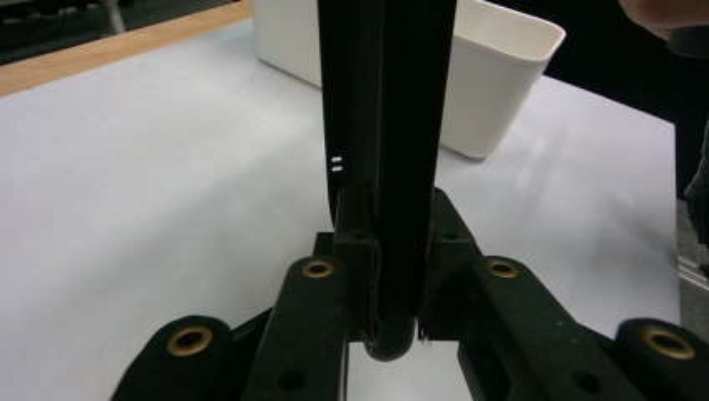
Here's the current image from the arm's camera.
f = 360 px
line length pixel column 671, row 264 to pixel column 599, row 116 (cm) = 20.8
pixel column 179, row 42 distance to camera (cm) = 39.4
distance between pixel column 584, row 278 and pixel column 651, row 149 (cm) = 22.5
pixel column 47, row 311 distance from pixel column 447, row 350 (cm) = 20.3
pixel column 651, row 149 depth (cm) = 36.8
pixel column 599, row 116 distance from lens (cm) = 40.3
